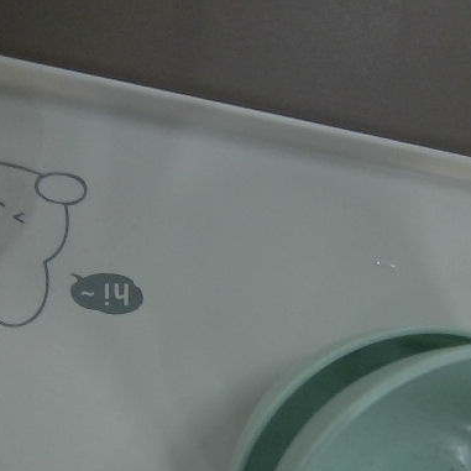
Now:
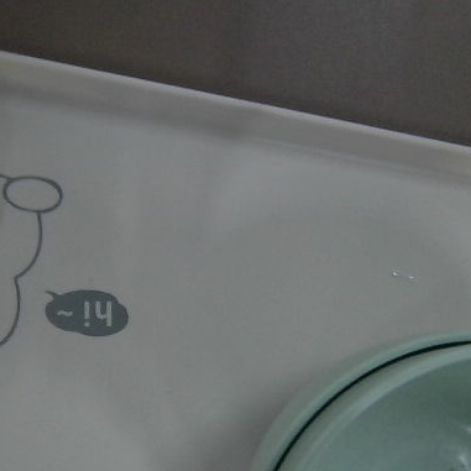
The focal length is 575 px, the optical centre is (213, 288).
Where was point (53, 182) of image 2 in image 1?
[79, 178]
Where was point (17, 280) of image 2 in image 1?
[47, 263]
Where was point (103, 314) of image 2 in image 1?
[121, 295]
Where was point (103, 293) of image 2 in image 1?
[121, 276]
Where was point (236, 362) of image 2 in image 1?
[237, 339]
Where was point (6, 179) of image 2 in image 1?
[38, 175]
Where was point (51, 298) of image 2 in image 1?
[75, 280]
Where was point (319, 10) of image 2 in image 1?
[314, 28]
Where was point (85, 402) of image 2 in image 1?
[104, 372]
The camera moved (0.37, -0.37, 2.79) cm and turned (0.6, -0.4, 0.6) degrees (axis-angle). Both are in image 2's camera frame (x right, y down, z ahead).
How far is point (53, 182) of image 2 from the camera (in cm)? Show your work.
Match in image 1: (79, 178)
Lens distortion: small
Without the rotation = (79, 178) rotated by (-0.6, 0.4, -0.6) degrees = (82, 186)
Parallax in x = 82 − 53 = 29 px
Pixels from centre = 82 − 213 = -131 px
Depth = (focal length × move right − pixels from centre × move ahead) / parallax = (575 × 0.37 − (-131) × 2.79) / 29 = (212.75 − (-365.49)) / 29 = 578.24 / 29 = 19.9 cm
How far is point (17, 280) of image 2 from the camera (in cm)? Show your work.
Match in image 1: (47, 263)
Lens distortion: small
Without the rotation = (47, 263) rotated by (-0.6, 0.4, -0.6) degrees = (51, 271)
Parallax in x = 51 − 17 = 34 px
Pixels from centre = 51 − 213 = -162 px
Depth = (focal length × move right − pixels from centre × move ahead) / parallax = (575 × 0.37 − (-162) × 2.79) / 34 = (212.75 − (-451.98)) / 34 = 664.73 / 34 = 19.6 cm
